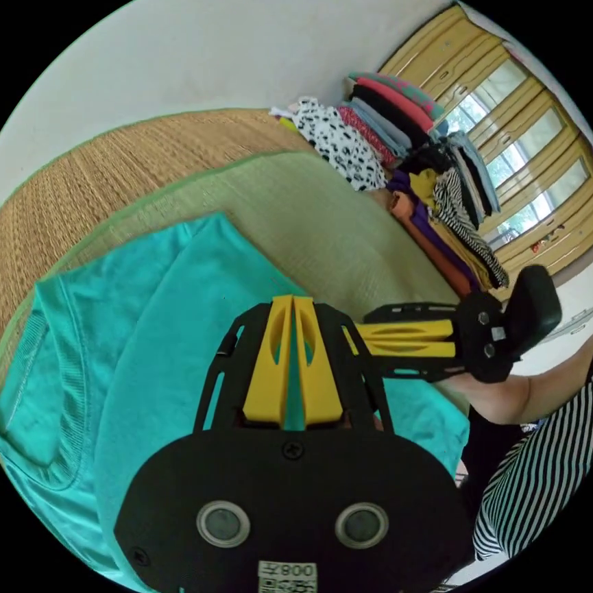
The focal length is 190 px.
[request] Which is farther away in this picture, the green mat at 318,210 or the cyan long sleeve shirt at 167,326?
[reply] green mat
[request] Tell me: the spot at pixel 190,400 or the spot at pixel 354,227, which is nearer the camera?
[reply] spot at pixel 190,400
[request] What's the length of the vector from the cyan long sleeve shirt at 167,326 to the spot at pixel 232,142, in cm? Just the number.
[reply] 42.7
